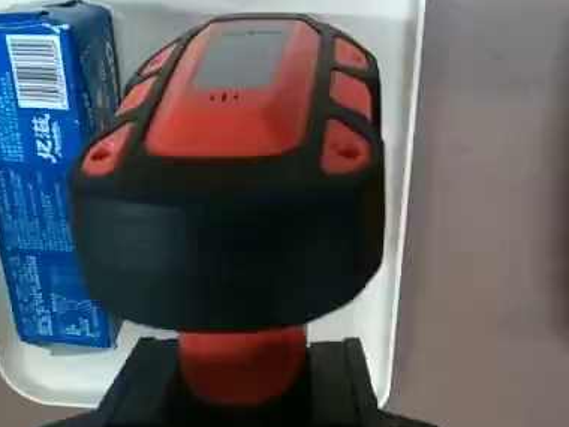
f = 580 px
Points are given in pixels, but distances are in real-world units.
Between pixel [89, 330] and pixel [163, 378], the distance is 21 cm.
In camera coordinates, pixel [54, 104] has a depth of 26 cm.
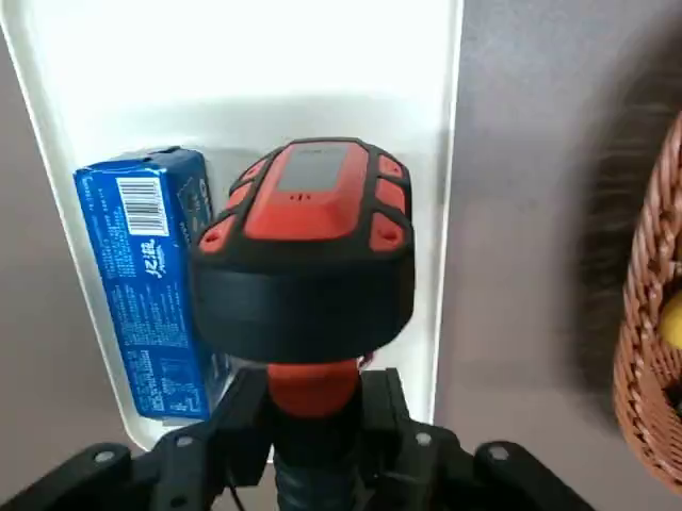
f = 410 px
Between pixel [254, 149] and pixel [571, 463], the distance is 36 cm.
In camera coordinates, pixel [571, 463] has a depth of 35 cm.
